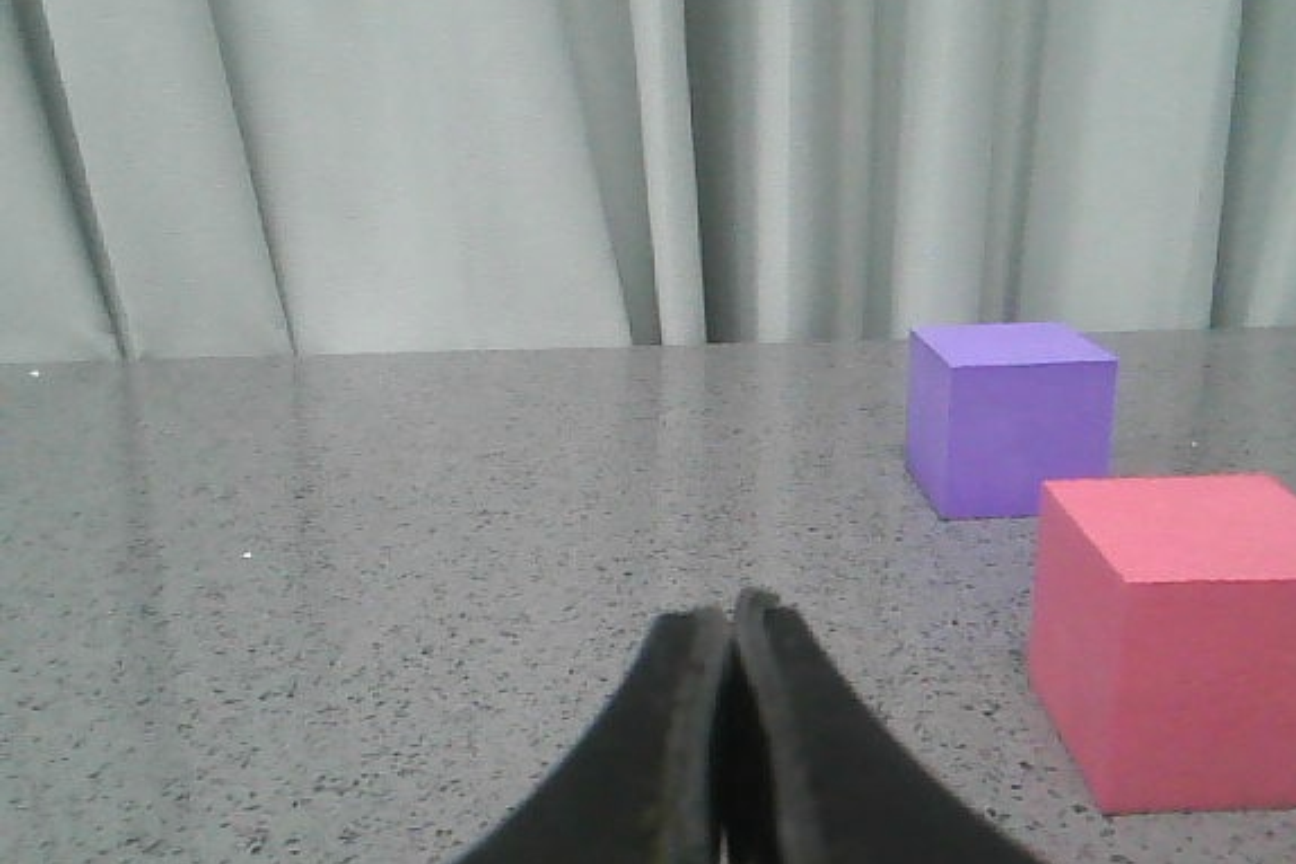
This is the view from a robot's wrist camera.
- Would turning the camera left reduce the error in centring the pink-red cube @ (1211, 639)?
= no
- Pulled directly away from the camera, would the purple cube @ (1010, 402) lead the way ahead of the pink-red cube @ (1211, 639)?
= yes
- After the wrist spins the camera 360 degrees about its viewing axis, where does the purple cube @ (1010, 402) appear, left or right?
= right
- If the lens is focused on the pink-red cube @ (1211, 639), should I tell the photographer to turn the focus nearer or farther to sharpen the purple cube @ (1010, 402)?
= farther
